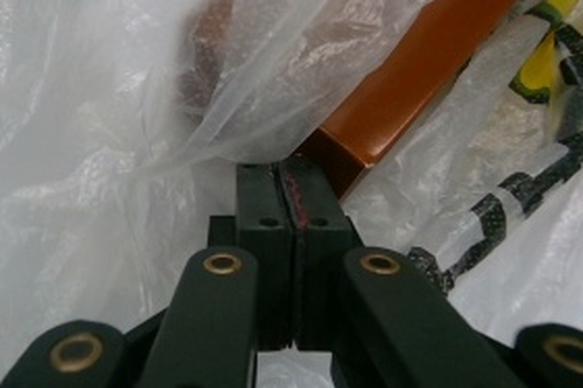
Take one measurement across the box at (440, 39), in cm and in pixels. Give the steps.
Real size ≈ 1.6 cm
Opposite edges: (418, 19), (466, 62)
Size in the image = sqrt((466 - 418)^2 + (62 - 19)^2) = 64 px
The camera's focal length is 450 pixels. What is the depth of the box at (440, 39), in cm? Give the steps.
Depth = focal length * real size / size in the image = 450 * 1.6 / 64 = 11.2 cm
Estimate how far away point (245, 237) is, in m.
0.080
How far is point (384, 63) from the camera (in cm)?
11.1
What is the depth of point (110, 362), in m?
0.056
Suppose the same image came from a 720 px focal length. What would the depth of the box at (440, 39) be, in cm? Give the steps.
Depth = focal length * real size / size in the image = 720 * 1.6 / 64 = 18.0 cm
